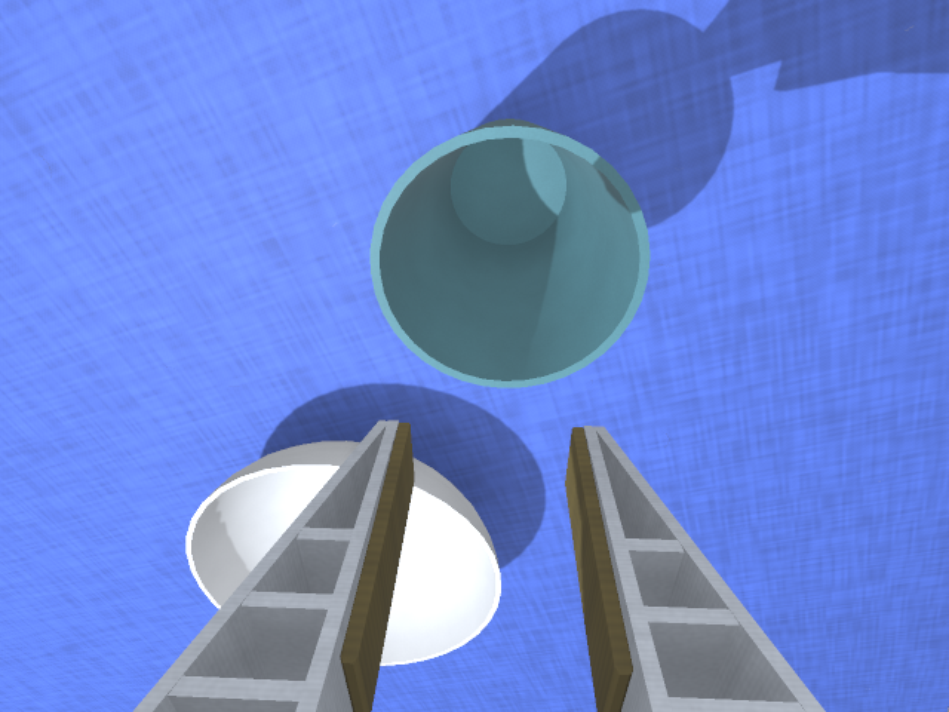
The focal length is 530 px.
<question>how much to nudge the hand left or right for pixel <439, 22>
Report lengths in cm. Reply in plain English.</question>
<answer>My estimate is 2.5 cm left.</answer>
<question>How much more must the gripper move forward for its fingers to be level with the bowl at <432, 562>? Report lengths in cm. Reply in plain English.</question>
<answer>About 17.2 cm, forward only.</answer>
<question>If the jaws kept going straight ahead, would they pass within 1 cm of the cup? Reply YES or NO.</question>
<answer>NO</answer>
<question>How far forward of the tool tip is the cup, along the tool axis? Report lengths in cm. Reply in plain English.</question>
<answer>Looks like 17.1 cm.</answer>
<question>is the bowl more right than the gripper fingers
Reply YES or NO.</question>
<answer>NO</answer>
